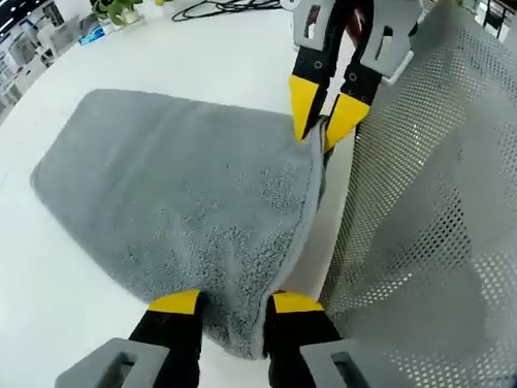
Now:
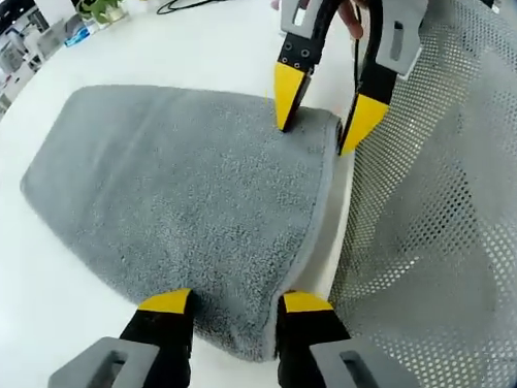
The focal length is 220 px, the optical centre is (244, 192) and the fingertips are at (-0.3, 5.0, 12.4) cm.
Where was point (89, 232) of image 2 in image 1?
[98, 229]
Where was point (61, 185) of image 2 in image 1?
[71, 182]
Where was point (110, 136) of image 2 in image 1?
[123, 140]
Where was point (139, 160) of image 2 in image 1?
[150, 165]
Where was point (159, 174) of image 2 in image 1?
[169, 180]
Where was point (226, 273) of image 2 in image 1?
[225, 271]
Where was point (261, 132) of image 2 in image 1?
[268, 147]
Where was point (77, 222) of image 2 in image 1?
[86, 218]
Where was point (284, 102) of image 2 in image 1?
[300, 113]
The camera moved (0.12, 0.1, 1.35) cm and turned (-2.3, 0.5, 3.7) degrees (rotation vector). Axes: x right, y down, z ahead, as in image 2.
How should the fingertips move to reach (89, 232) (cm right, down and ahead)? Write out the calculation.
In image 1: (98, 229)
Lens distortion: too large to triangulate
Depth ≈ 13.2 cm
Right of the camera ≈ -11.6 cm
Down from the camera ≈ 3.0 cm
From the fingertips = (right, down, depth) − fingertips = (-11.6, 3.0, 13.2) − (-0.3, 5.0, 12.4) = (-11.3, -2.0, 0.8) cm
Between the fingers? no
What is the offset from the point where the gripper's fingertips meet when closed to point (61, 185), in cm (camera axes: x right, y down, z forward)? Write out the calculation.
In image 1: (71, 182)
Lens distortion: too large to triangulate
Depth ≈ 15.5 cm
Right of the camera ≈ -17.4 cm
Down from the camera ≈ -0.7 cm
From the fingertips = (right, down, depth) − fingertips = (-17.4, -0.7, 15.5) − (-0.3, 5.0, 12.4) = (-17.1, -5.7, 3.1) cm
Between the fingers? no
